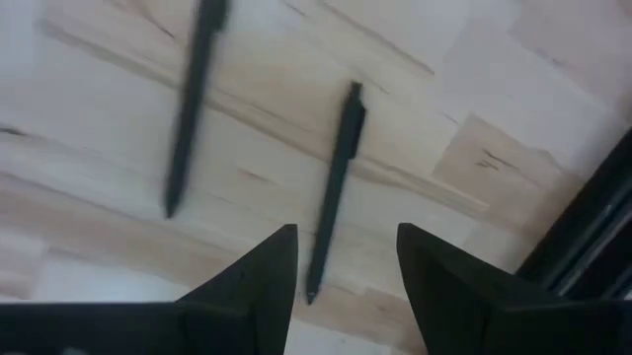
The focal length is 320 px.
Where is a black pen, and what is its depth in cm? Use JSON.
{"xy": [352, 118], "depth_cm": 17.9}
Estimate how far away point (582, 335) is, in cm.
4.1
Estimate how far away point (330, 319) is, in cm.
22.7
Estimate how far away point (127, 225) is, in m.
0.18
